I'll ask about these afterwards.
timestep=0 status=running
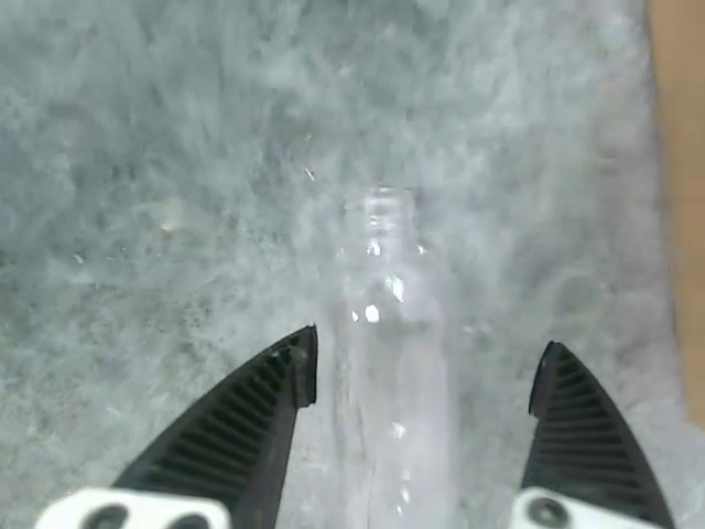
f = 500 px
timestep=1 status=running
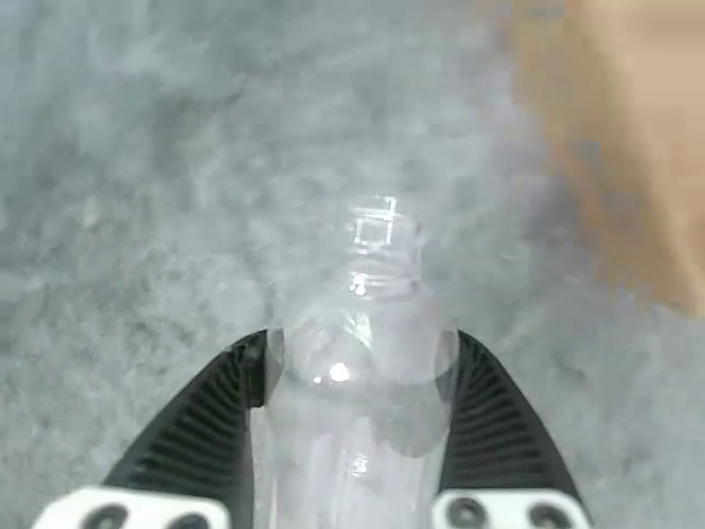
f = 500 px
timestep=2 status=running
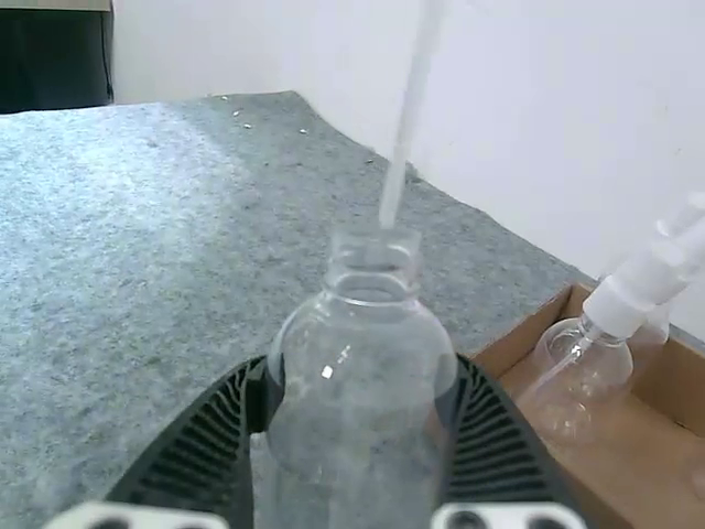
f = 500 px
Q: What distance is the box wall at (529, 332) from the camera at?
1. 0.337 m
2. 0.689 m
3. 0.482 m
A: 1. 0.337 m
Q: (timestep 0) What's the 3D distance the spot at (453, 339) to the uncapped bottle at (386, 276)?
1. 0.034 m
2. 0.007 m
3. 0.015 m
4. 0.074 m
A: 1. 0.034 m
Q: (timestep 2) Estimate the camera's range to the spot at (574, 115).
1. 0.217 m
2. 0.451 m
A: 2. 0.451 m
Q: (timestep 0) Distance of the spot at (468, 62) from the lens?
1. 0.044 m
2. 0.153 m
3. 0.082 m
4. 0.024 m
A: 2. 0.153 m
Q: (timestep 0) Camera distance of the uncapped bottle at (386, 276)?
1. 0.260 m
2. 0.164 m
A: 2. 0.164 m
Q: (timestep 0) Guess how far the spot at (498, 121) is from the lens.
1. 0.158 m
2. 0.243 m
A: 1. 0.158 m
